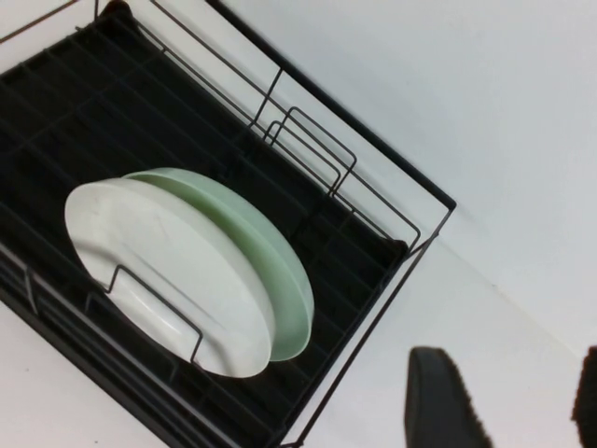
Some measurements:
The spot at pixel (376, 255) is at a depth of 59 cm.
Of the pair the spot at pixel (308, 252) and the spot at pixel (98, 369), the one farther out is the spot at pixel (308, 252).
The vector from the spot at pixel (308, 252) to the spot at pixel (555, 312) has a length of 28 cm.
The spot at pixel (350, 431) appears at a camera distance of 53 cm.
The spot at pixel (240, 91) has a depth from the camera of 61 cm.
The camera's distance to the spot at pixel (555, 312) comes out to 61 cm.
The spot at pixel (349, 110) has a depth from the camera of 58 cm.
